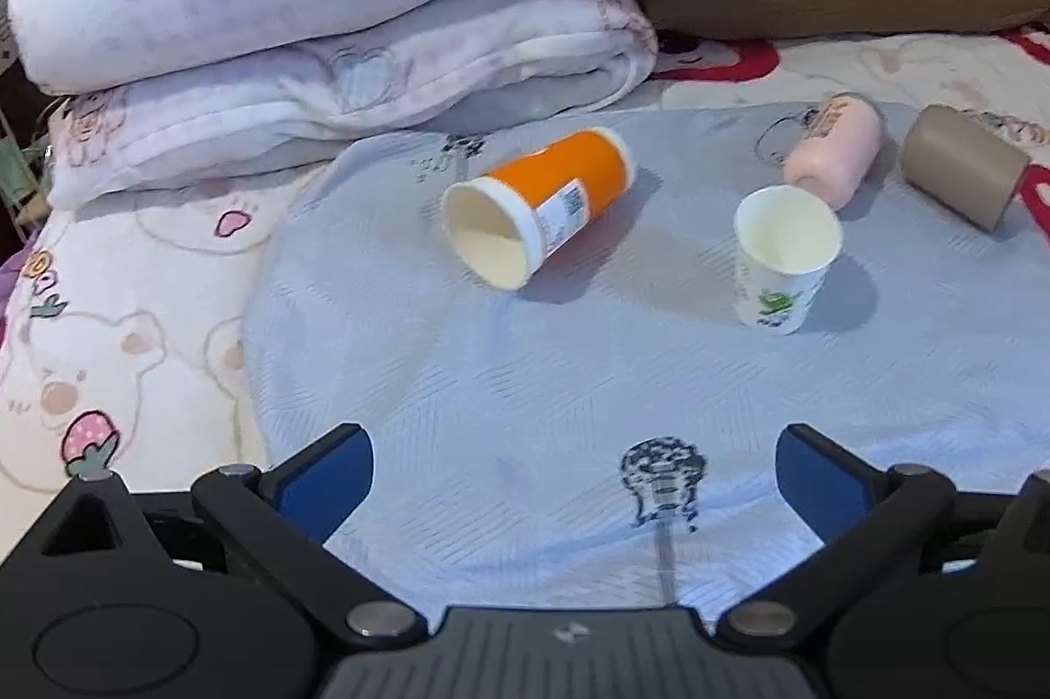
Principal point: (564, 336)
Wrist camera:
(1) How many centimetres is the pink bottle from the camera along each axis? The axes are x forward, y left, z up; give signed x, y, z.
Solution: 45.9, -20.2, 9.0
